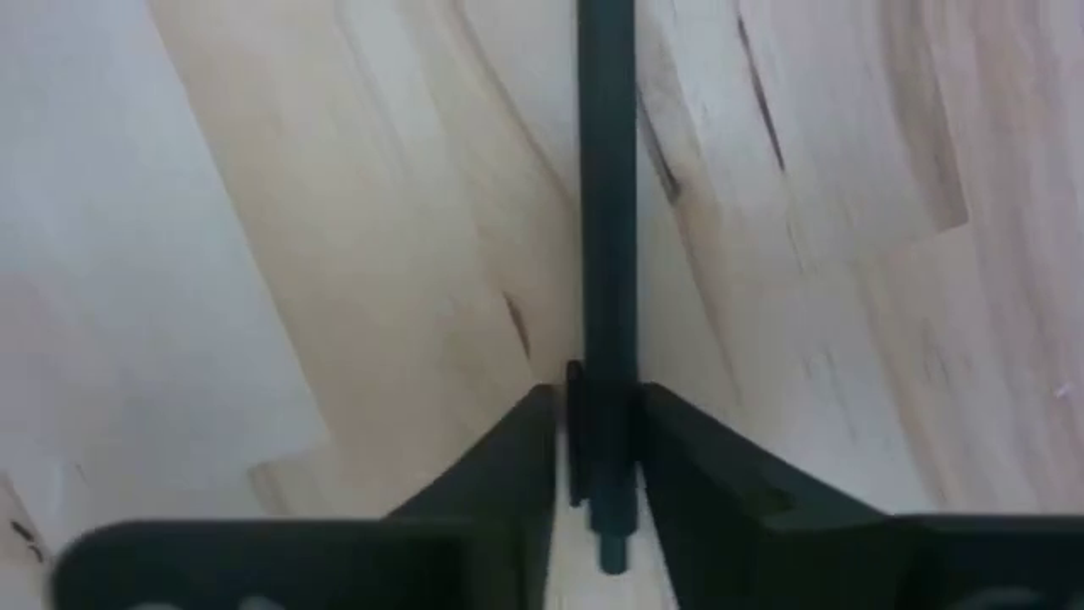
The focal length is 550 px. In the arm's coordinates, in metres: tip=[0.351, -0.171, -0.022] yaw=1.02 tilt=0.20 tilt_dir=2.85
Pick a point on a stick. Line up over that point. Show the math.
Stick: pixel (605, 366)
Where the gripper would land: (597, 400)
Error right in the image ≈ 0.000 m
Error up in the image ≈ 0.012 m
Image right, in the arm's axes = (cos(yaw), sin(yaw)) = (cos(1.02), sin(1.02)) = (0.523, 0.852)
Image up, in the arm's axes = (-sin(yaw), cos(yaw)) = (-0.852, 0.523)
Move = error right × image right + error up × image up = 0.000 × (0.523, 0.852) + 0.012 × (-0.852, 0.523) = (-0.010, 0.006) m
Goal = tip + move = (0.351, -0.171) + (-0.010, 0.006) = (0.341, -0.165) m
Length of the move = √((-0.010)² + 0.006²) = 0.012 m
Lined up before moving (within 0.02 m)? 0.012 < 0.02, so yes
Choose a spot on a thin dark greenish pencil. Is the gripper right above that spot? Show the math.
Thin dark greenish pencil: pixel (605, 202)
Where the gripper would land: (597, 400)
Error right in the image ≈ 0.000 m
Error up in the image ≈ 0.039 m
Image right, in the arm's axes = (cos(yaw), sin(yaw)) = (cos(1.02), sin(1.02)) = (0.523, 0.852)
Image up, in the arm's axes = (-sin(yaw), cos(yaw)) = (-0.852, 0.523)
Move = error right × image right + error up × image up = 0.000 × (0.523, 0.852) + 0.039 × (-0.852, 0.523) = (-0.033, 0.020) m
Goal = tip + move = (0.351, -0.171) + (-0.033, 0.020) = (0.318, -0.151) m
Length of the move = √((-0.033)² + 0.020²) = 0.039 m
Lined up (within 0.02 m)? 0.039 ≥ 0.02, so no
